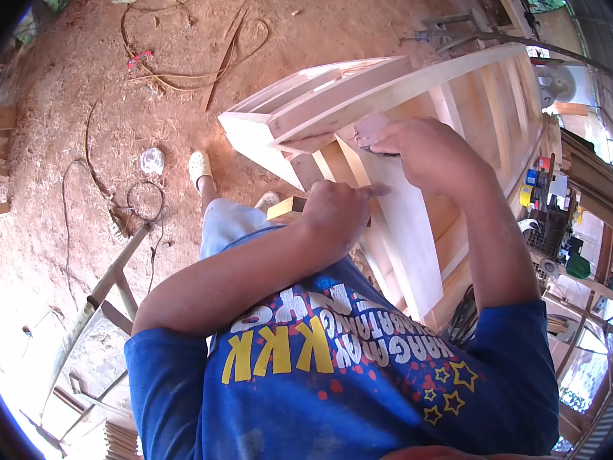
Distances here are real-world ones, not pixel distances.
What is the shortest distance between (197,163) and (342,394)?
1.159 meters

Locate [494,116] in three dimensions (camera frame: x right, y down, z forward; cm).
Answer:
(71.6, -43.0, 60.3)

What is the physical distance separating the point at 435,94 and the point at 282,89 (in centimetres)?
74.1

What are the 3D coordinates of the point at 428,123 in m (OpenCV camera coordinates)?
(0.137, -0.121, 0.222)

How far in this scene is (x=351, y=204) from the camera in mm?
289

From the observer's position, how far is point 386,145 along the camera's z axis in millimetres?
281

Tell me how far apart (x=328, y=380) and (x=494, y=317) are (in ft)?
0.743

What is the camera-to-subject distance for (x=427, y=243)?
1.510 feet

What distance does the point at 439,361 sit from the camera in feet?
0.522

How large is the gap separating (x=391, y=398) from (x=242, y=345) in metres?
0.139

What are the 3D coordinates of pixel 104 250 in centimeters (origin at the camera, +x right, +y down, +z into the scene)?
(-113.7, 12.7, 95.2)

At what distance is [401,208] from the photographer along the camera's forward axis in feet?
1.312

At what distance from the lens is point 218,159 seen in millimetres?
1135

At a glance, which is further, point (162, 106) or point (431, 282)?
point (162, 106)

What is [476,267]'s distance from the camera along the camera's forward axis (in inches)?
9.45

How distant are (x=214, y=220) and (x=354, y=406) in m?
0.520

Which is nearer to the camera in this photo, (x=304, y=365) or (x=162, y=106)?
(x=304, y=365)

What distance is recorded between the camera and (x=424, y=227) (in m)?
0.438

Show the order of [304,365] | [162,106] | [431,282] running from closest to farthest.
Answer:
[304,365] → [431,282] → [162,106]

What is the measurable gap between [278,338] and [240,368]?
48 millimetres

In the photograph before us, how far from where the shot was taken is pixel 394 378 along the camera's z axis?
155mm

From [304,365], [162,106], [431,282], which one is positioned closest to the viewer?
[304,365]
